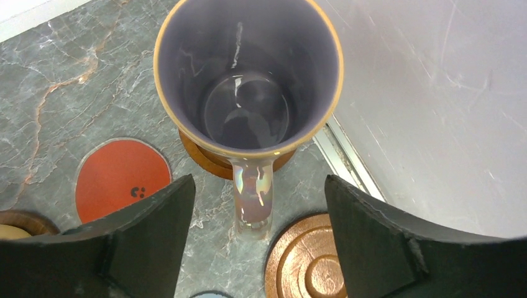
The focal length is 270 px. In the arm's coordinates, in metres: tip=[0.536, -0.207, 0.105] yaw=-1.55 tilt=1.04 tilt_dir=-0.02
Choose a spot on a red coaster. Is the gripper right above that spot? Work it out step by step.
Red coaster: pixel (122, 179)
Spot straight below the gripper: (259, 179)
Gap right in the image ≈ -0.111 m
Gap up in the image ≈ 0.003 m
Image right, in the arm's axes = (cos(yaw), sin(yaw)) = (cos(-1.55), sin(-1.55)) = (0.021, -1.000)
Image up, in the arm's axes = (-sin(yaw), cos(yaw)) = (1.000, 0.021)
Move = gap right · image right + gap up · image up = -0.111 · (0.021, -1.000) + 0.003 · (1.000, 0.021) = (0.001, 0.111) m
New position = tip + move = (0.536, -0.207) + (0.001, 0.111) = (0.537, -0.096) m
Distance to move = √(0.001² + 0.111²) = 0.111 m
Lined up (within 0.02 m)? 0.111 ≥ 0.02, so no
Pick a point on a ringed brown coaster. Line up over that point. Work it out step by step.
Ringed brown coaster: pixel (307, 261)
Spot straight below the gripper: (259, 179)
Gap right in the image ≈ 0.047 m
Gap up in the image ≈ -0.065 m
Image right, in the arm's axes = (cos(yaw), sin(yaw)) = (cos(-1.55), sin(-1.55)) = (0.021, -1.000)
Image up, in the arm's axes = (-sin(yaw), cos(yaw)) = (1.000, 0.021)
Move = gap right · image right + gap up · image up = 0.047 · (0.021, -1.000) + (-0.065) · (1.000, 0.021) = (-0.064, -0.048) m
New position = tip + move = (0.536, -0.207) + (-0.064, -0.048) = (0.472, -0.255) m
Distance to move = √((-0.064)² + (-0.048)²) = 0.080 m
Already lined up (within 0.02 m)? 0.080 ≥ 0.02, so no
